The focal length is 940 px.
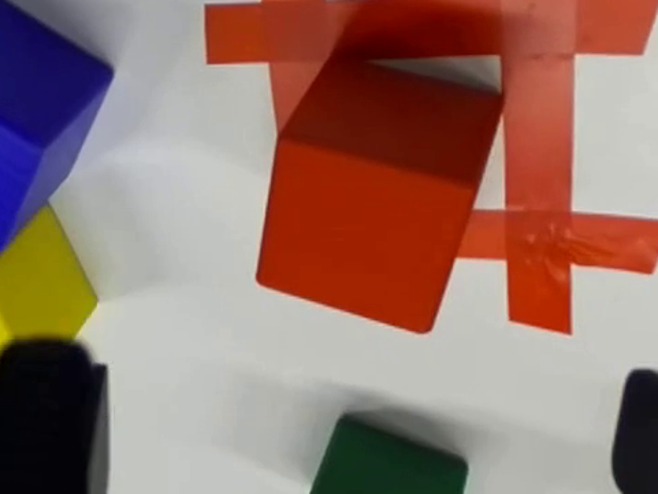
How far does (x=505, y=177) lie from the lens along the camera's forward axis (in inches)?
11.08

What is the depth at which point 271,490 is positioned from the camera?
39.4 centimetres

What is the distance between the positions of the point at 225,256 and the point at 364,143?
0.11 metres

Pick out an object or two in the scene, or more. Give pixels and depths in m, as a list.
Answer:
- marked zone (541,136): 0.272 m

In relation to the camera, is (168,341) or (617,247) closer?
(617,247)

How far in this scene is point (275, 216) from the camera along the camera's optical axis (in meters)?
0.24

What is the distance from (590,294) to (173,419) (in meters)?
0.18

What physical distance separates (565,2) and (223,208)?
123 millimetres

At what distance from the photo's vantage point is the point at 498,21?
0.841 ft

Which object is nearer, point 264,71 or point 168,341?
point 264,71

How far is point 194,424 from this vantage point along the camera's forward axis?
15.07 inches

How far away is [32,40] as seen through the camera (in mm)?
280

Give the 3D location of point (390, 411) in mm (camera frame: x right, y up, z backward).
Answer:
(21, -60, -348)

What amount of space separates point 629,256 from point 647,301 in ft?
0.06

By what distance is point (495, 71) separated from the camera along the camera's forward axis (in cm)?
26.4

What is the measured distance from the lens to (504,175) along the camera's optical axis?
282 millimetres

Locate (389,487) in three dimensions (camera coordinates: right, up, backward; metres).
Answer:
(0.020, -0.085, -0.335)

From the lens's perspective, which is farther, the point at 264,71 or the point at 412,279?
the point at 264,71
